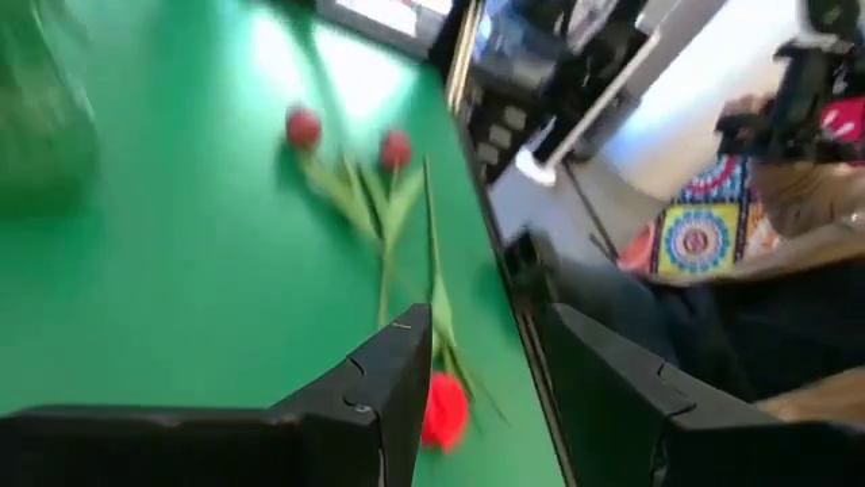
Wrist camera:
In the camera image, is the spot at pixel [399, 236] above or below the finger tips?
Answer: Above.
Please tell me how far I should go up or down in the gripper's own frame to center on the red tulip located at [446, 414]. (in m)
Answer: Down: 0.142 m.
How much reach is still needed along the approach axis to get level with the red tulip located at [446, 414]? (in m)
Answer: 0.132 m.
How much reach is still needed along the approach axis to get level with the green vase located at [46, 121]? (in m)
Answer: 0.139 m.
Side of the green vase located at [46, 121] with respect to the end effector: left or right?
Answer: Left.
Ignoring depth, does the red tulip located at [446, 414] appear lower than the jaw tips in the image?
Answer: Yes.
